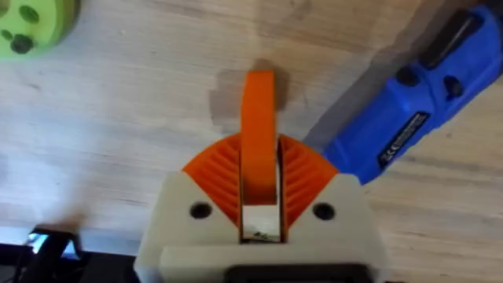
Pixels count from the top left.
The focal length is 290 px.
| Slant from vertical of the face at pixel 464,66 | 69 deg |
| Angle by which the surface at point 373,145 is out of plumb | 50 deg |
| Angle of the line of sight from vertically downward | 39 deg |
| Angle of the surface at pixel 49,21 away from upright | 88 deg |
